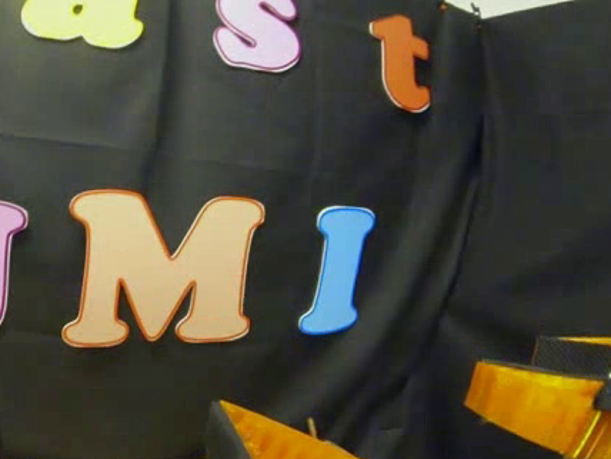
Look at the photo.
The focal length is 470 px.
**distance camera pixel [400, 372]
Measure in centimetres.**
102.1 cm

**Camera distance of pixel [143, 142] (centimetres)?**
70.9 cm

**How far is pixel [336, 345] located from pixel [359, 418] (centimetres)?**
23.7 cm

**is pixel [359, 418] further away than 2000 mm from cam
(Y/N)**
N

